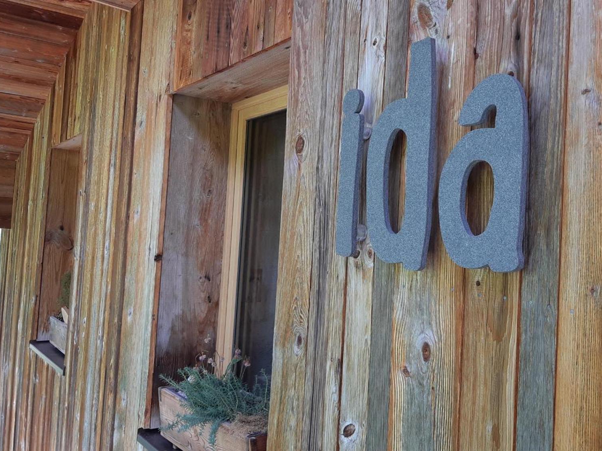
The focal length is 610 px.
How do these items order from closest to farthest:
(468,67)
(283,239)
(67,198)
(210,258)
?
(468,67) < (283,239) < (210,258) < (67,198)

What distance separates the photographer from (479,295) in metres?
0.99

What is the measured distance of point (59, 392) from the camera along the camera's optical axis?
316 centimetres

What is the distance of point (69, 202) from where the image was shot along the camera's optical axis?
12.6ft

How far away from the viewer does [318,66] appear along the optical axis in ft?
4.79

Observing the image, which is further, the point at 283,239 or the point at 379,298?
the point at 283,239

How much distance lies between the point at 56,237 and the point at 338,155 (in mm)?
2946

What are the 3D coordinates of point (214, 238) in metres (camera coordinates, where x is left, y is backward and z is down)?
(0.31, -2.22, 0.05)

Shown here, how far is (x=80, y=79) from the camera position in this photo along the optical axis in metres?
3.38

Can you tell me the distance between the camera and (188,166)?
219 cm

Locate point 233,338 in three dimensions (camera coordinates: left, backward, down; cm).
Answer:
(23, -212, 40)

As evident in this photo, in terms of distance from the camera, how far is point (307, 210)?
4.74 feet

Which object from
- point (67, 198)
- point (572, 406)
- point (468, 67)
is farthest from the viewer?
point (67, 198)

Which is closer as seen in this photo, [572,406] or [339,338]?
[572,406]

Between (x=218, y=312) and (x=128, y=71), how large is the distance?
1.13 meters

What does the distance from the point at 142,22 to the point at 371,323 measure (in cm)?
183

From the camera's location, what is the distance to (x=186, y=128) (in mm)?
2191

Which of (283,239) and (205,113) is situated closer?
(283,239)

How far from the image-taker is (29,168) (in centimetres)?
453

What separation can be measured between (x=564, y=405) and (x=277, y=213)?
1289mm

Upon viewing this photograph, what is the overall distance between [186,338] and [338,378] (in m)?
1.01

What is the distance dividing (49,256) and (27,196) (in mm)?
834

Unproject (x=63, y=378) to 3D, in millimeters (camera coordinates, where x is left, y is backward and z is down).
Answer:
(1185, -3086, 765)
